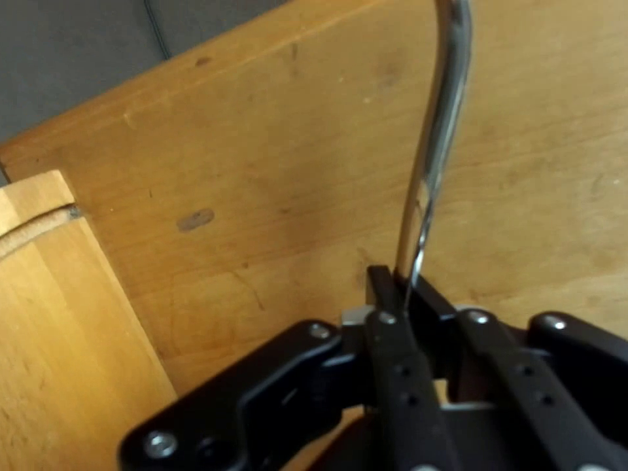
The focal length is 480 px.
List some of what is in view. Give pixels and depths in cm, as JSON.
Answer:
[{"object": "silver spoon", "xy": [437, 144], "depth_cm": 13.3}, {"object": "curved desk side panel", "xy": [42, 328], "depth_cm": 19.9}]

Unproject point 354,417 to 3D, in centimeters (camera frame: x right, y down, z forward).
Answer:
(1.9, 8.8, 23.2)

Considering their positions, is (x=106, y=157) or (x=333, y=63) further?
(x=106, y=157)

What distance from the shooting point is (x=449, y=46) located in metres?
0.126

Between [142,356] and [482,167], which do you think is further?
[142,356]

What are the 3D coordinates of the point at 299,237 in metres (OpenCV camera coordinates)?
(-0.006, 0.001, 0.210)

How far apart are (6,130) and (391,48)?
135.0 centimetres

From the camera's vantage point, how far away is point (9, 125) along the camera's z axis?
122.4 centimetres

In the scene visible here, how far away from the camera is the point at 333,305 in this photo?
218 mm

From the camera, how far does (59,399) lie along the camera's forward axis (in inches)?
7.80

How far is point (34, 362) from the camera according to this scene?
19.3cm

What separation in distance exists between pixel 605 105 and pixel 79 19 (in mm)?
1178

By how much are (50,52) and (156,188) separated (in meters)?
1.121

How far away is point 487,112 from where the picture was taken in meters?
0.175

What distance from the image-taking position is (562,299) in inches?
7.52

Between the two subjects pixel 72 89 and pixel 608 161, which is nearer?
pixel 608 161

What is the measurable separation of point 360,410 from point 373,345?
0.131 metres

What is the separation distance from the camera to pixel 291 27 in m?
0.183
